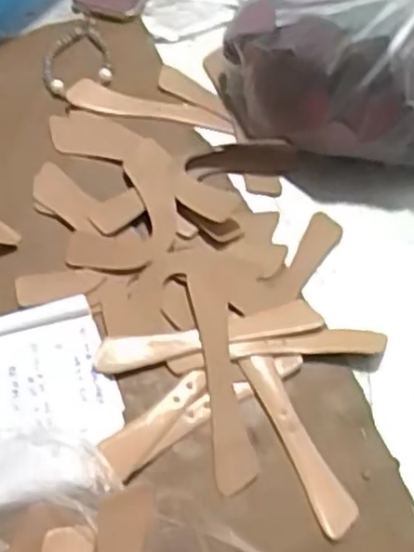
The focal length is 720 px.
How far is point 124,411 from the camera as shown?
58.4cm

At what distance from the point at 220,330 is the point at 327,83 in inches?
9.14

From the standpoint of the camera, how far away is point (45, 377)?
0.589 m

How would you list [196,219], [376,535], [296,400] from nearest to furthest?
1. [376,535]
2. [296,400]
3. [196,219]

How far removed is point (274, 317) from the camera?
62.2cm

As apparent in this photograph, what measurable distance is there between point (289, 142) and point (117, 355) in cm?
26.2

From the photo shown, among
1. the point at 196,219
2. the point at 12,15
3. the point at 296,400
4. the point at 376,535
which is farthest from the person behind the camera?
the point at 12,15

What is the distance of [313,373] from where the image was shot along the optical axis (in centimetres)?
60.8

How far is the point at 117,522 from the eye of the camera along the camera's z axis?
0.439 metres

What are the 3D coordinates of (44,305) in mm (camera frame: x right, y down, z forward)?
(-141, 26, 618)

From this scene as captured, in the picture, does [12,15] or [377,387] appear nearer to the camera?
[377,387]

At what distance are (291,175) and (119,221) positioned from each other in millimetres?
175

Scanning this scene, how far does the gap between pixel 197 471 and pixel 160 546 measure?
13.5 centimetres

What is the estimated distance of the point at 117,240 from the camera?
661mm

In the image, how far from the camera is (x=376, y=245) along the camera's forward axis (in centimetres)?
68.6

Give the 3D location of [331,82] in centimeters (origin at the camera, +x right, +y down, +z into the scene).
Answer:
(10.6, -16.4, 63.9)

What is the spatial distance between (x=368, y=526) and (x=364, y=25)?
0.406 meters

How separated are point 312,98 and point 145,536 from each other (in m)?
0.408

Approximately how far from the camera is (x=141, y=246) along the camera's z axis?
2.154ft

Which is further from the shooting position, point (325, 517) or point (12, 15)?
point (12, 15)

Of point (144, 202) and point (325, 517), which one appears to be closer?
point (325, 517)

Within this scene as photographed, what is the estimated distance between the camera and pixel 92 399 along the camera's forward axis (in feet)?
1.912

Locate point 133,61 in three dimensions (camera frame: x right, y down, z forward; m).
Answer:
(-0.078, -0.224, 0.779)
